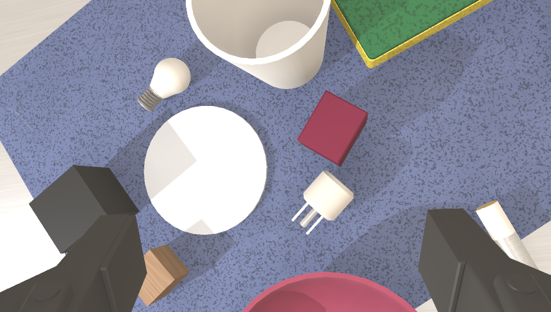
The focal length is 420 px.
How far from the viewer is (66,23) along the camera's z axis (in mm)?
340

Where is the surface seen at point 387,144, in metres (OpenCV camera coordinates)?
(0.077, -0.008, 0.286)

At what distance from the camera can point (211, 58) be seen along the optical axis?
0.314 metres

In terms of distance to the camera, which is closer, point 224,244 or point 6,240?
point 224,244

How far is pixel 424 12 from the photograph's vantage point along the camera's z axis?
10.28 inches

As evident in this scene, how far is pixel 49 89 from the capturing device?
0.339 metres

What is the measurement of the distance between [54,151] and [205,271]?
0.157 meters

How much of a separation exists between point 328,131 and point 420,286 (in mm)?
122

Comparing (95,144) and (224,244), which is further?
(95,144)

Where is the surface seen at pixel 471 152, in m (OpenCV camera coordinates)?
(0.130, -0.002, 0.275)

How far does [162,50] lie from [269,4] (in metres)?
0.096

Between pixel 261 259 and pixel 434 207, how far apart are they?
124mm

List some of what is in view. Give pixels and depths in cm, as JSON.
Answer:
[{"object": "block", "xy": [333, 128], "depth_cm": 25.0}, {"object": "coaster", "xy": [205, 170], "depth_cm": 30.4}, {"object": "cup", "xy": [265, 36], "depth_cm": 30.4}, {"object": "battery", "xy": [503, 233], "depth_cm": 25.5}, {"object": "bulb", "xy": [166, 82], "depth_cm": 29.4}, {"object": "plug", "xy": [325, 199], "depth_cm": 26.2}]

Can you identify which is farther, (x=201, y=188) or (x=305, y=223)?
(x=201, y=188)

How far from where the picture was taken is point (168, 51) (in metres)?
0.321

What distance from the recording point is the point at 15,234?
33.6cm

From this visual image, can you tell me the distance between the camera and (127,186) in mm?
319

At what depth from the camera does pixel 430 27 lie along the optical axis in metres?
0.264
